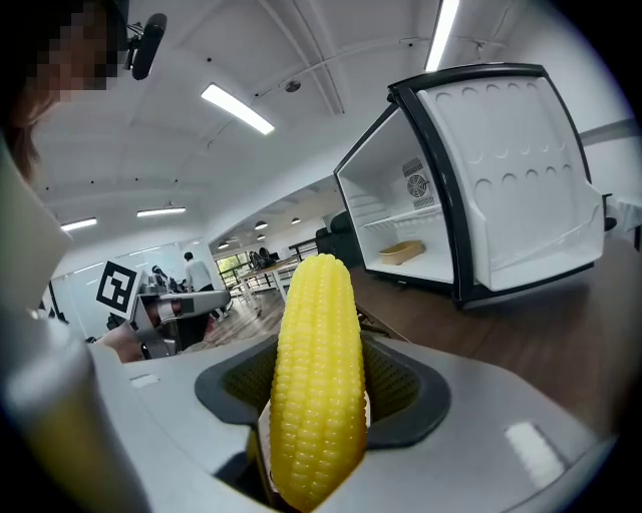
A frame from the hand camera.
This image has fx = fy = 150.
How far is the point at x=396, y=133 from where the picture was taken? 329 mm
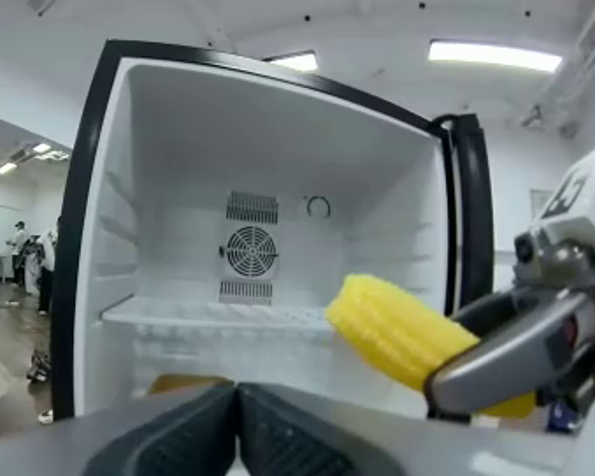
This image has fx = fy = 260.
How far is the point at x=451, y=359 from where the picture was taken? 127 mm
